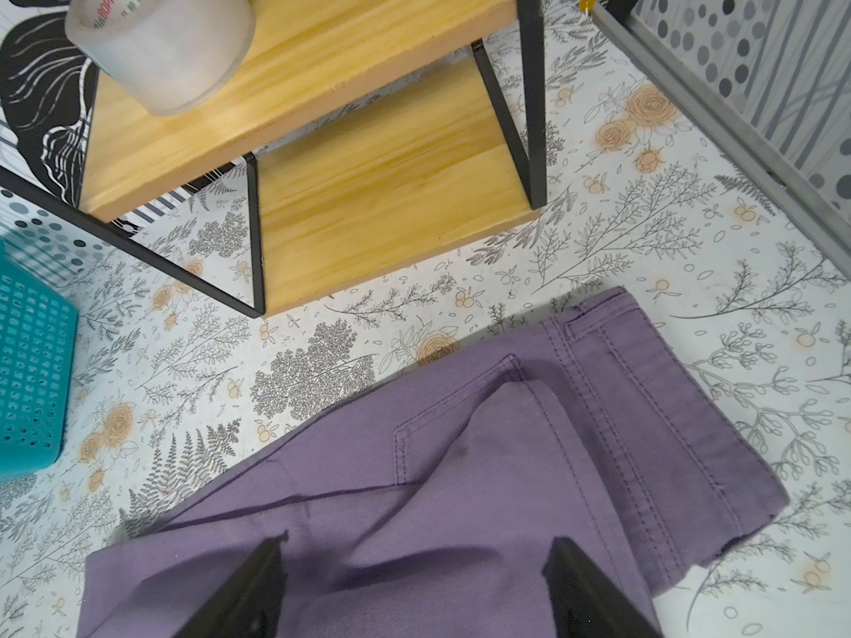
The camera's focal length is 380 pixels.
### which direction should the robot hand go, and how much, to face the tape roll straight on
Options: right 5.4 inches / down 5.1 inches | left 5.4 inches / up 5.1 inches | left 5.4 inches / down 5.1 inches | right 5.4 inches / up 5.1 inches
left 5.4 inches / up 5.1 inches

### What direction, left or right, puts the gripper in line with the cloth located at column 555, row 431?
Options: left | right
right

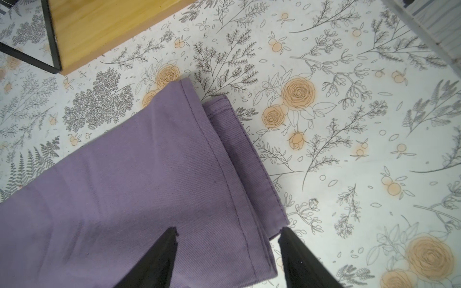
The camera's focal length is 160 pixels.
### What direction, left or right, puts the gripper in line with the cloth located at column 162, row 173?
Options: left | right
left

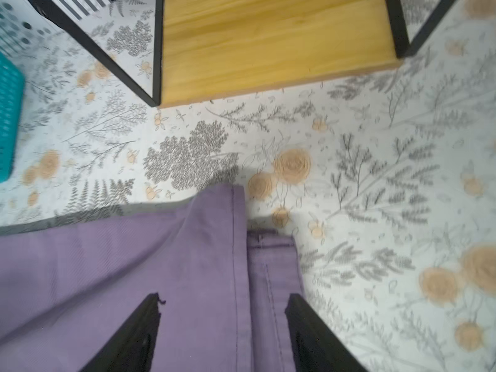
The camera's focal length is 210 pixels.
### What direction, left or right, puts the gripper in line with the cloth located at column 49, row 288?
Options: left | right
left

